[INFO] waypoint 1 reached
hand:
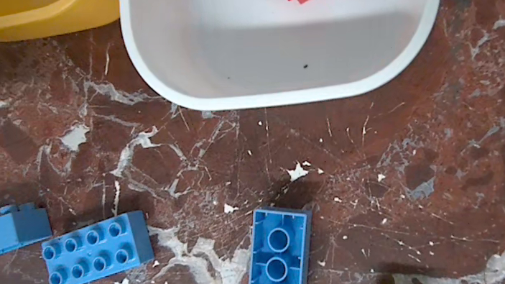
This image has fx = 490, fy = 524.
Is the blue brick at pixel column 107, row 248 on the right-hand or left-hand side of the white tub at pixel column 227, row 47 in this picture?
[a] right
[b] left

b

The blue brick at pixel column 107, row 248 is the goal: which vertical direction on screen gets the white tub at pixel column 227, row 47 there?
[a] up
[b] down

b

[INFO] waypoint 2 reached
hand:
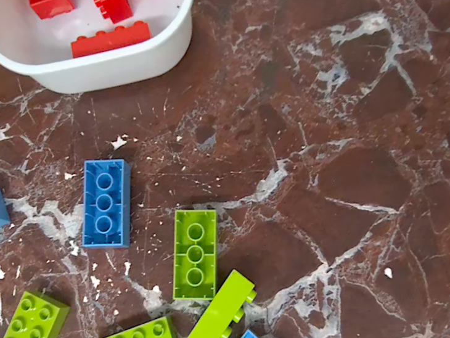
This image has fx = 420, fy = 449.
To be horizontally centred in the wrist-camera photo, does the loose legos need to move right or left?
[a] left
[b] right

b

